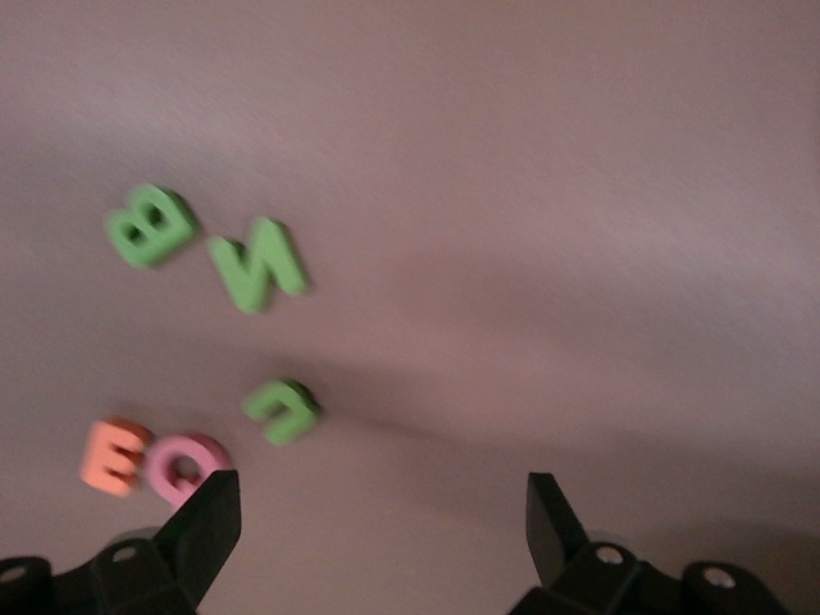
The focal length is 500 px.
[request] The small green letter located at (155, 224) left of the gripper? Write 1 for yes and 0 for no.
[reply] 1
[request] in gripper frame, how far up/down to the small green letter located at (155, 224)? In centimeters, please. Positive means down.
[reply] -9.5
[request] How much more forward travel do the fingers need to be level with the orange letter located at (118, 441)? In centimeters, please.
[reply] 5.4
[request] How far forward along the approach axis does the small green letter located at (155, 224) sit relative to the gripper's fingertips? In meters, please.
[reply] 0.048
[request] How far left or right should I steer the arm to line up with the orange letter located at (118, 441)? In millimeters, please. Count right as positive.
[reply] -121
